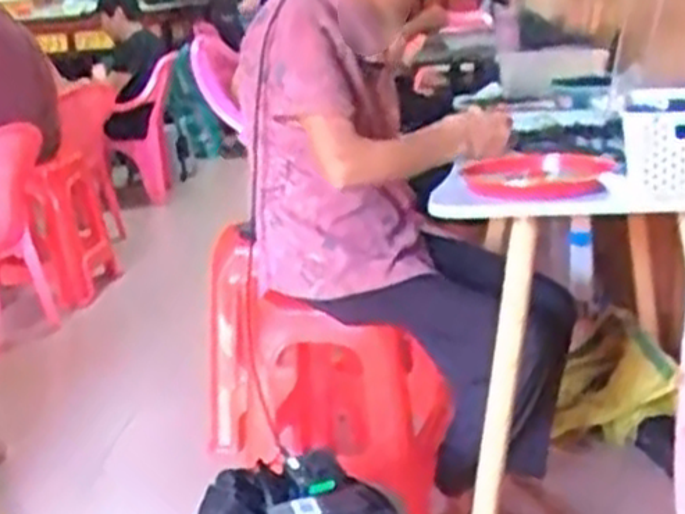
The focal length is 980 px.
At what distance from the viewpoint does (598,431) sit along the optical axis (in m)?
2.273

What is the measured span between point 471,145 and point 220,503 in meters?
0.735

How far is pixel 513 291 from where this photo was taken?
1.554 metres

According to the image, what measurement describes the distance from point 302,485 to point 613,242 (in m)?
1.191

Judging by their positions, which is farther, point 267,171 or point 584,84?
point 584,84

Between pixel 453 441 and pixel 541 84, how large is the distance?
48.64 inches

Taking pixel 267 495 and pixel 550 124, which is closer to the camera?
pixel 267 495

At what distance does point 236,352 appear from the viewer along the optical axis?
7.107 feet

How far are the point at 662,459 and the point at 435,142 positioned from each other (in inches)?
40.00

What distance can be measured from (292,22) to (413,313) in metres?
0.554

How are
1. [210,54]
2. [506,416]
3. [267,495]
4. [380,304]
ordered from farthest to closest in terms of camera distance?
1. [210,54]
2. [380,304]
3. [506,416]
4. [267,495]

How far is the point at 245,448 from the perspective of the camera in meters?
2.095

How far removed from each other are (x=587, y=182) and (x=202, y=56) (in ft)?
4.609

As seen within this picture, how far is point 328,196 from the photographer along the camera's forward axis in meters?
1.682

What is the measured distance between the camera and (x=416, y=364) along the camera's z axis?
1982mm

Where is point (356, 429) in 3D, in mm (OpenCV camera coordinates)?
(29, 363, 2050)

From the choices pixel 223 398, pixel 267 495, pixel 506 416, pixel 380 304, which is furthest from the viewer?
pixel 223 398

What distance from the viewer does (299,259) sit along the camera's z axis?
1.702 meters

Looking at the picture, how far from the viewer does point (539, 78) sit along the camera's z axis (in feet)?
9.037

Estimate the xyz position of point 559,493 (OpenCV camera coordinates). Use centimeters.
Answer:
(45.0, 49.1, 202.4)

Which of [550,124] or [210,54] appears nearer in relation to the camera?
[550,124]

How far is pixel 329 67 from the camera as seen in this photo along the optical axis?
62.53 inches

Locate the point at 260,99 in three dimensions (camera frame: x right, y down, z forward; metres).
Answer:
(-0.140, -0.270, 1.676)
